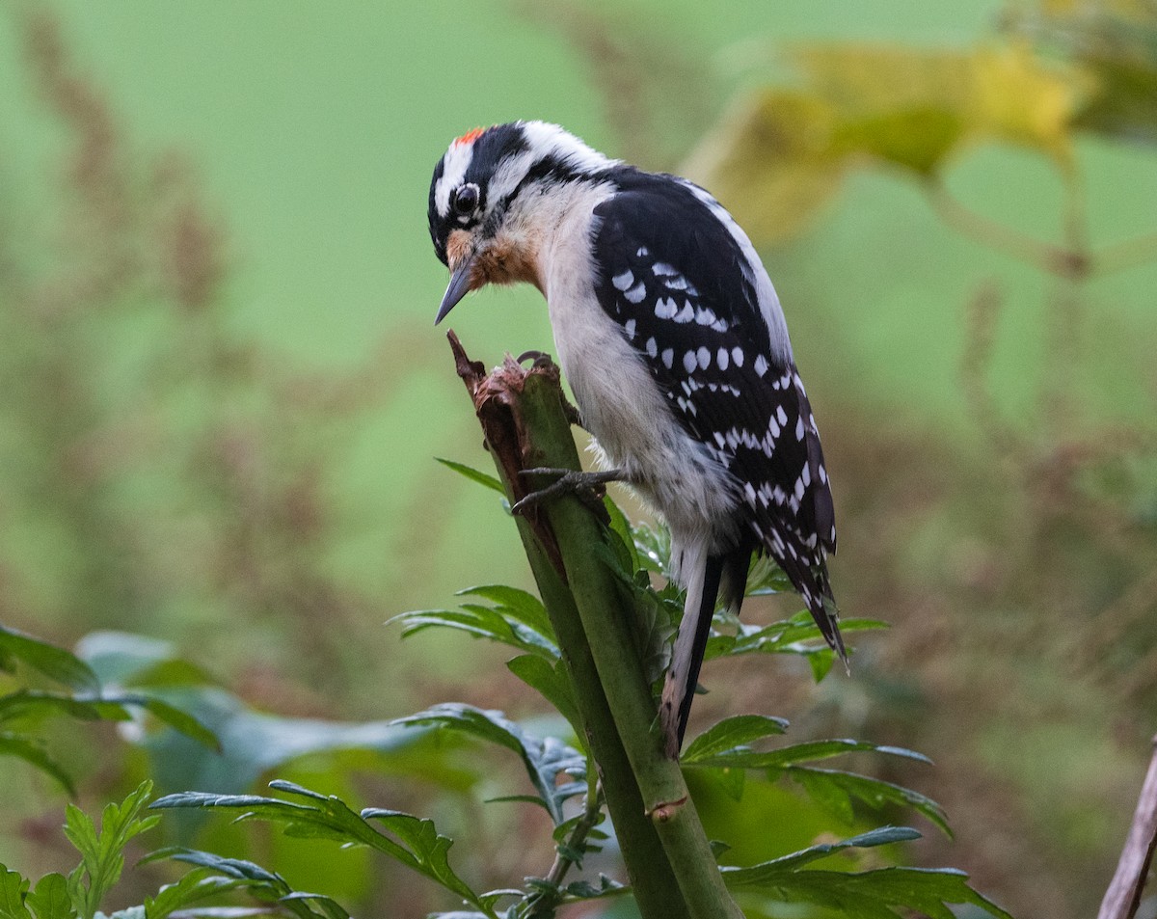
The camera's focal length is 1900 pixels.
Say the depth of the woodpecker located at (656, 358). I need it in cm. About 36.1 cm.
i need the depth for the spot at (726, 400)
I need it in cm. About 35.5 cm.
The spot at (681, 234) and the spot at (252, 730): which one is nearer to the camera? The spot at (252, 730).
